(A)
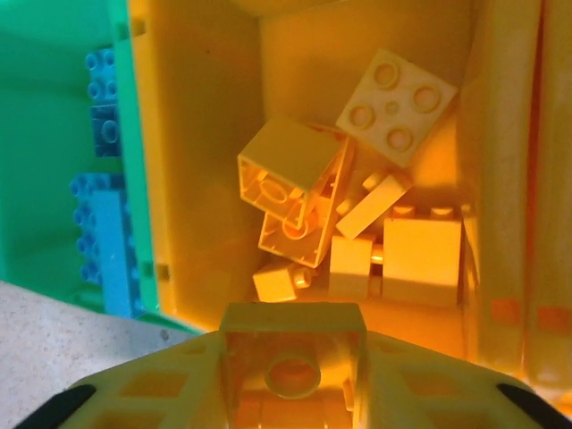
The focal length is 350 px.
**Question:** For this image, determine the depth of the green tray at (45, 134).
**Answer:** Somewhere near 21.4cm.

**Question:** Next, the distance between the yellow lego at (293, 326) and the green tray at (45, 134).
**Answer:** About 21.5cm, straight-line.

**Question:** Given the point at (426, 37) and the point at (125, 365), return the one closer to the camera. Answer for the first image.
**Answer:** That would be the point at (125, 365).

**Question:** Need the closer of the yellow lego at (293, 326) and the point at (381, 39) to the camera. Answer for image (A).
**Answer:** That's the yellow lego at (293, 326).

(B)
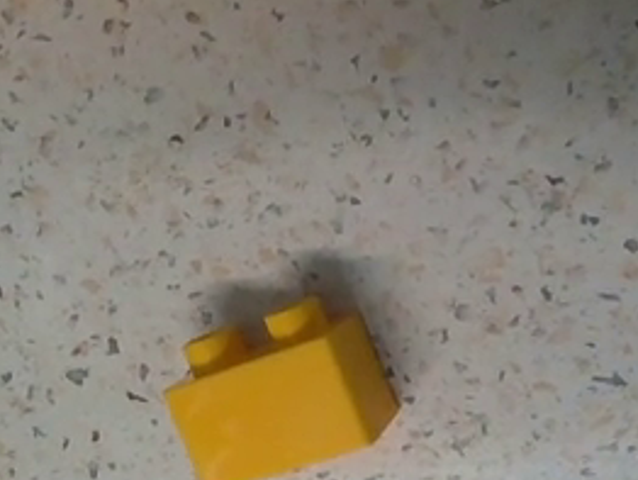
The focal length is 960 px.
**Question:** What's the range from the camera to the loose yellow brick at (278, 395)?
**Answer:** It's roughly 15.4cm from the lens.

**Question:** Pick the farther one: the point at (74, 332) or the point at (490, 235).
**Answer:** the point at (74, 332)

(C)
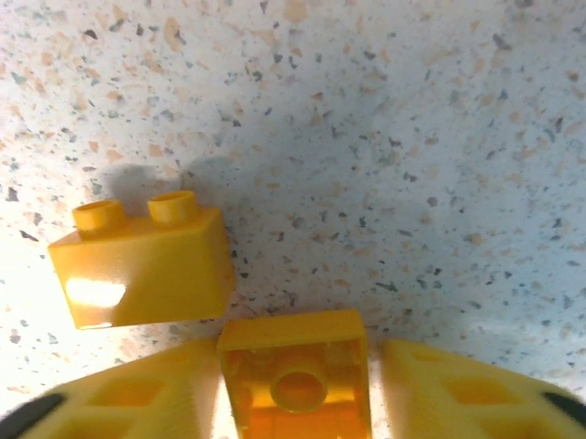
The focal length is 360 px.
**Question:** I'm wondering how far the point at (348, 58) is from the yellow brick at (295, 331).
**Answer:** Around 5.8cm.

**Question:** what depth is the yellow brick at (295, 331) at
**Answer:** Roughly 7.9cm from the viewpoint.

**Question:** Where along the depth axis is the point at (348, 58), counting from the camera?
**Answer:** Around 7.0cm.

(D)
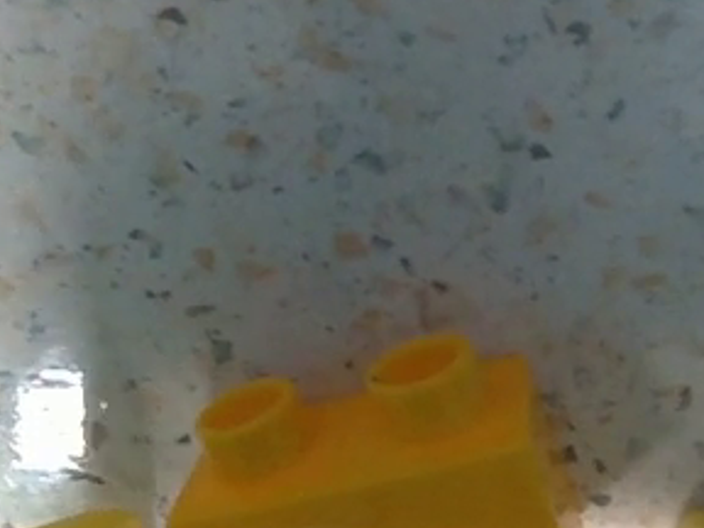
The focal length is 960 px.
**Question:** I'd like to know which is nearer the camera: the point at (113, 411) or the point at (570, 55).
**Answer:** The point at (570, 55), it seems.

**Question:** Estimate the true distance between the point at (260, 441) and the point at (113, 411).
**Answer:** Just about 2.1cm.

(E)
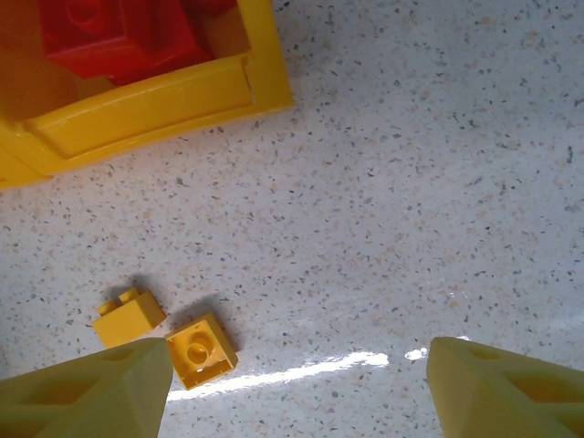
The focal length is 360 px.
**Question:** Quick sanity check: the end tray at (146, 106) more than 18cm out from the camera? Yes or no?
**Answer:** no

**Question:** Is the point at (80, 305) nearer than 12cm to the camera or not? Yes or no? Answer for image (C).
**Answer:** yes

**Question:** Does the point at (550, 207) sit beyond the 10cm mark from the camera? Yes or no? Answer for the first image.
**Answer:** no

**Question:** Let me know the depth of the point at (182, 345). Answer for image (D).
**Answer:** That's 9.2cm.

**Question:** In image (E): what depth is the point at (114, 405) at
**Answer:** That's 6.7cm.

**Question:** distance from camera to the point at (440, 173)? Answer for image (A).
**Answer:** Close to 15.6cm.

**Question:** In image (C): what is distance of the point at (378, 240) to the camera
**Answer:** The point at (378, 240) sits about 8.3cm away.

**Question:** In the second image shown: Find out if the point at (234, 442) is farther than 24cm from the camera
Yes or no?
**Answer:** no

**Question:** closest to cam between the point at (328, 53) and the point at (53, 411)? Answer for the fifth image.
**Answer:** The nearer one is the point at (53, 411).

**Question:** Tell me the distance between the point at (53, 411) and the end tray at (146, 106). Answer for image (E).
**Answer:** It comes to 11.5cm.

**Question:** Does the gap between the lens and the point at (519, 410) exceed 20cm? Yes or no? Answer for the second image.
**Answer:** no

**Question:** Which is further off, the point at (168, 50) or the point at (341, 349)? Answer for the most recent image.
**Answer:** The point at (341, 349), by depth.

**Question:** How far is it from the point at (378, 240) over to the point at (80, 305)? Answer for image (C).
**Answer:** My estimate is 6.5cm.

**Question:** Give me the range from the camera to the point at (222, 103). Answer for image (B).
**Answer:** It's roughly 16.5cm from the lens.

